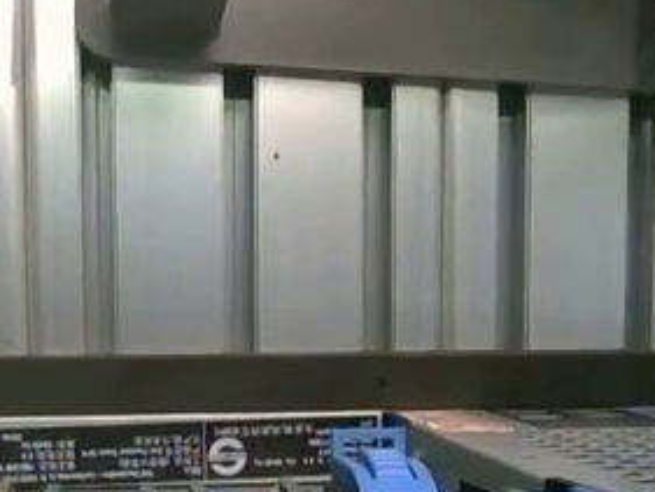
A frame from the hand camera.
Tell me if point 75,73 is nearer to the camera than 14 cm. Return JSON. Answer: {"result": false}
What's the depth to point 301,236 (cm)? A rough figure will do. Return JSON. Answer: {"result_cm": 26}
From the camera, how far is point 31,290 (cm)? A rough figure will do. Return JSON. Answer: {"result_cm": 25}
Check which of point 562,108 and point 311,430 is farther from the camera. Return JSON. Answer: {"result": "point 562,108"}
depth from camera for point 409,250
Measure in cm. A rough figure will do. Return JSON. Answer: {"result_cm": 27}
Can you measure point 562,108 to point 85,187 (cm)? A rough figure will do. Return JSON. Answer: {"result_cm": 14}
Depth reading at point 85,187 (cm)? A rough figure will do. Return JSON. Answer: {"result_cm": 25}
